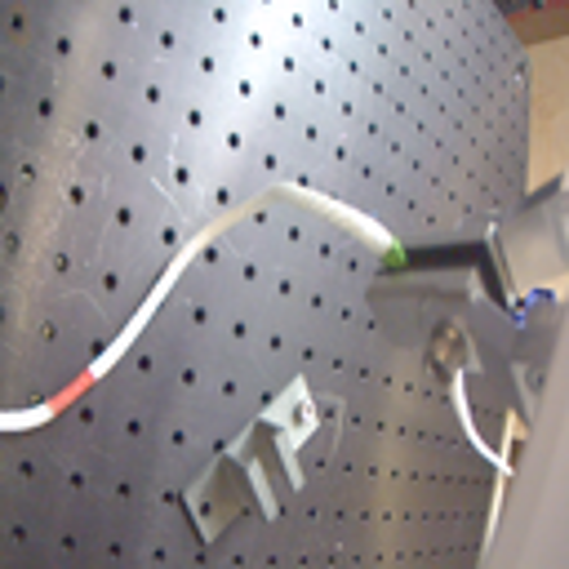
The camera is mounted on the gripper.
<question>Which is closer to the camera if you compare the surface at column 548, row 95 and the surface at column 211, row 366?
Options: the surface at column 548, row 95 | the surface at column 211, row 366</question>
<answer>the surface at column 211, row 366</answer>
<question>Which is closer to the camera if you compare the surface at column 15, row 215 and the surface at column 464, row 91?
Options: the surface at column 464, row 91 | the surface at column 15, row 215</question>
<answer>the surface at column 15, row 215</answer>
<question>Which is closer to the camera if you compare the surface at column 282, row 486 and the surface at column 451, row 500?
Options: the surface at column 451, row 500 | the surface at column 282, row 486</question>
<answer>the surface at column 282, row 486</answer>
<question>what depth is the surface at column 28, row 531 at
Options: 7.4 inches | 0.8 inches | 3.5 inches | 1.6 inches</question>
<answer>7.4 inches</answer>
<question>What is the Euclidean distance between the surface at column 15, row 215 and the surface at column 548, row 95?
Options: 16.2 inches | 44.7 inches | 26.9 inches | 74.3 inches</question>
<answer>44.7 inches</answer>
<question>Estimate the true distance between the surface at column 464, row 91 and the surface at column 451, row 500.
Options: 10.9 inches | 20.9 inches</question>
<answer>10.9 inches</answer>
